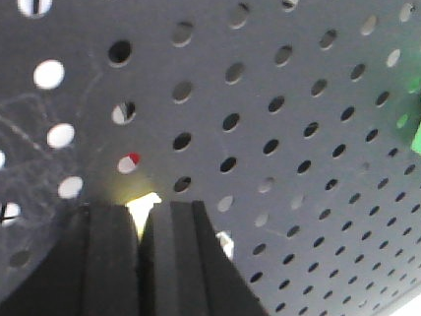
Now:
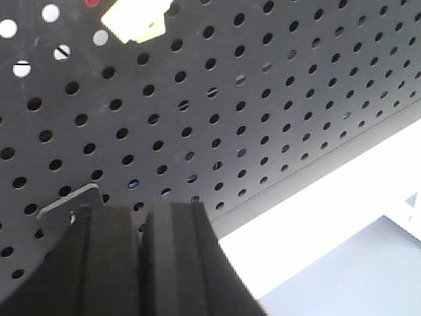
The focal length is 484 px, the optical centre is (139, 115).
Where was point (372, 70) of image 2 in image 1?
[395, 260]
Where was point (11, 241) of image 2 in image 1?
out of view
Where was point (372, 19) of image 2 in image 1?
[402, 218]
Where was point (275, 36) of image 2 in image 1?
[299, 255]
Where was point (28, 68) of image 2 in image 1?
out of view
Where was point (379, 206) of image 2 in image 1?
out of view
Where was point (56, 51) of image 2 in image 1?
out of view
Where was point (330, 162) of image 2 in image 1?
out of view
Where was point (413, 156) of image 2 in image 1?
out of view
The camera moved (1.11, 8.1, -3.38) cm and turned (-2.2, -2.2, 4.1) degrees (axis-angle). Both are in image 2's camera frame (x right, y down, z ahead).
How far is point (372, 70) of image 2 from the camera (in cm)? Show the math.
Match in image 1: (395, 260)
Lens distortion: small
With the camera's turn undone = (395, 260) rotated by (2.2, 2.2, -4.1) degrees = (426, 223)
Disparity in y = 223 − 70 = 153 px
Pixels from centre = 223 − 115 = 108 px
Depth = (focal length × move down − pixels from centre × move ahead) / disparity = (484 × 8.1 − 108 × (-3.38)) / 153 = (3920.4 − (-365.04)) / 153 = 4285.44 / 153 = 28.0 cm
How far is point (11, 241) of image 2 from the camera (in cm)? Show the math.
Match in image 1: out of view, so can't triangulate
Depth ≈ 21.0 cm
